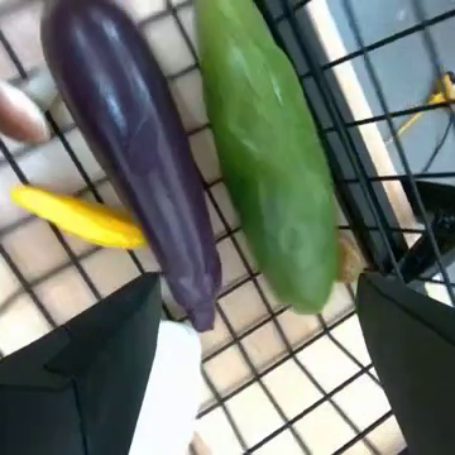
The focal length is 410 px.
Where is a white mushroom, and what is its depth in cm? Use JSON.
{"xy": [18, 105], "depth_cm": 16.6}
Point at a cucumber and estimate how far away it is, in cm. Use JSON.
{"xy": [262, 124], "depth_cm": 18.2}
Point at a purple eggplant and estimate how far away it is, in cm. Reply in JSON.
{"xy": [104, 68], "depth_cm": 16.2}
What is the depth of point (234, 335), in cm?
23.7
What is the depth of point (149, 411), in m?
0.184
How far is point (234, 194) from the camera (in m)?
0.200
